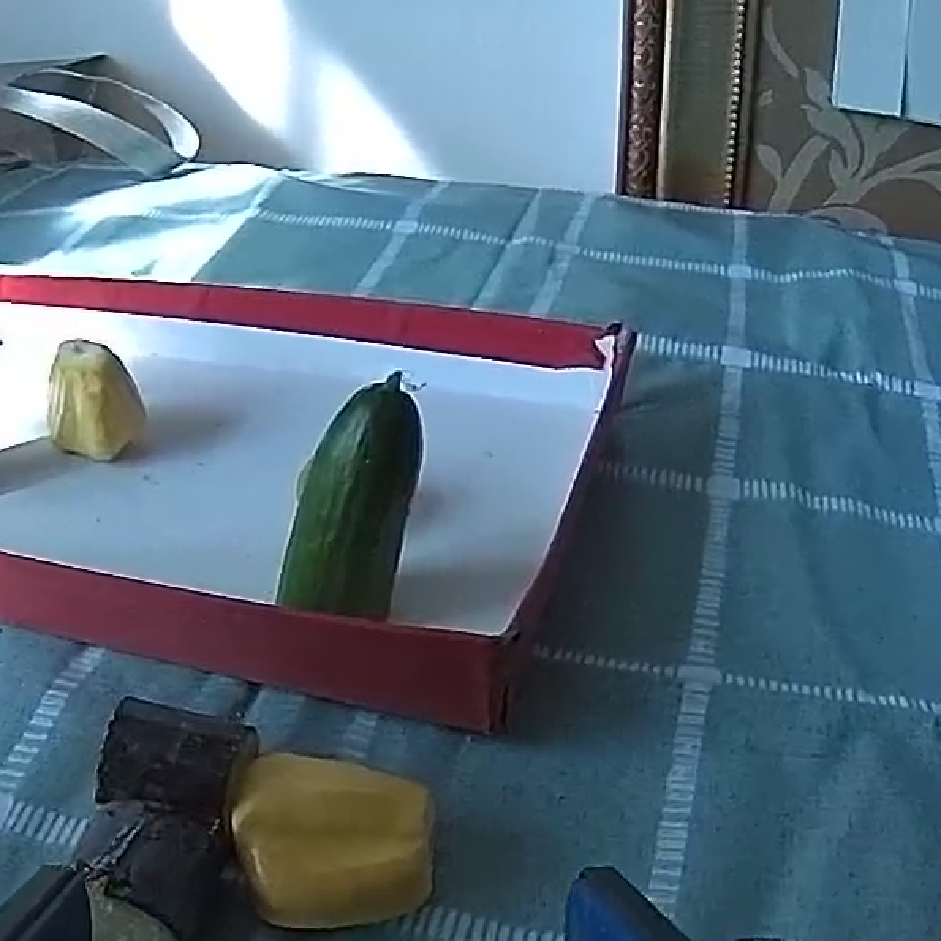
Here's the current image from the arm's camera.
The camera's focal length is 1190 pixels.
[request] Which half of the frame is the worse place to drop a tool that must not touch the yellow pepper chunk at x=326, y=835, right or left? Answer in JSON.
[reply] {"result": "left"}
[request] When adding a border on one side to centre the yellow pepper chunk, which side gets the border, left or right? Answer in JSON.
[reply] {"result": "left"}
